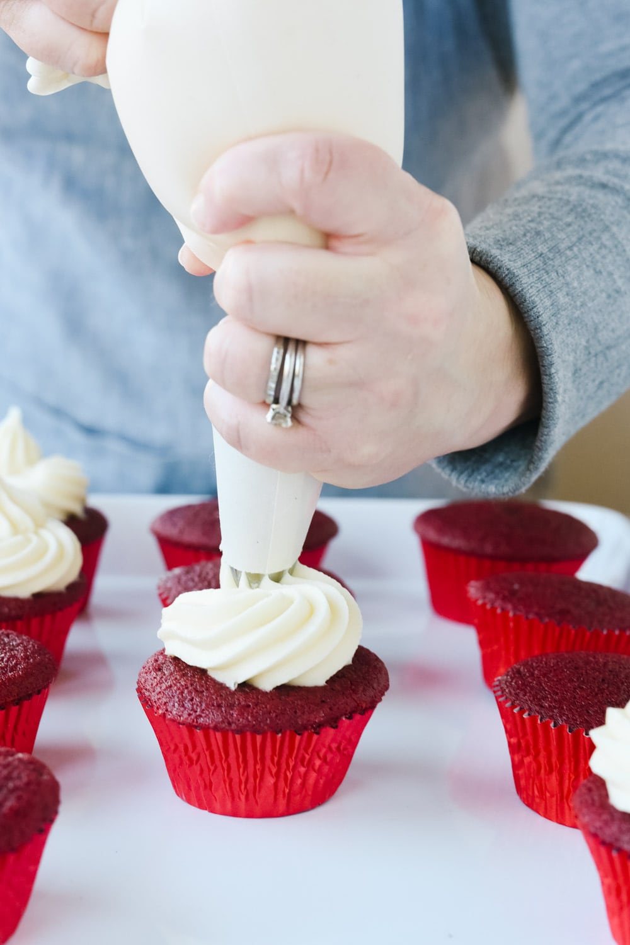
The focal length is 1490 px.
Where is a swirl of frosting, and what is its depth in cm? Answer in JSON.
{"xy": [266, 629], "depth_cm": 42.4}
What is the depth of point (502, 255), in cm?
41.6
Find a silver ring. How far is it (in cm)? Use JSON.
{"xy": [285, 380], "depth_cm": 35.3}
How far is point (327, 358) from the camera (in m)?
0.351
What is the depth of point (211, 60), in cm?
32.8
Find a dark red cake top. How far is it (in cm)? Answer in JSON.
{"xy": [256, 703], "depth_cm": 42.5}
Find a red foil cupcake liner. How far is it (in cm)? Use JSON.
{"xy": [256, 765], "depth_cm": 42.7}
